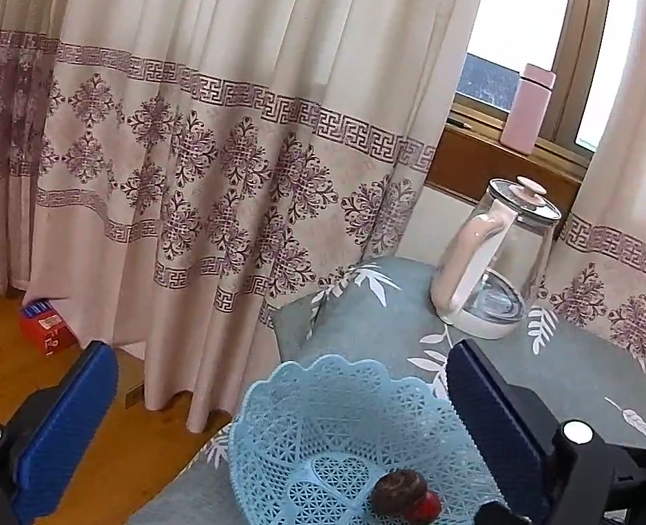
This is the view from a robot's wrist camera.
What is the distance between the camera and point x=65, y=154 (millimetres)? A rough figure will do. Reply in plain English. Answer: I'd estimate 950 mm.
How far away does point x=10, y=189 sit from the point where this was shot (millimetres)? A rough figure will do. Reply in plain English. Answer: About 1061 mm from the camera.
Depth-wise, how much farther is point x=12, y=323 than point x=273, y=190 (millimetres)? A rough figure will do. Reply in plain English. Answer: About 321 mm.
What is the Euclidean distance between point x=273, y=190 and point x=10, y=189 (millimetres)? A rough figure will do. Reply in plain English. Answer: It comes to 933 mm.
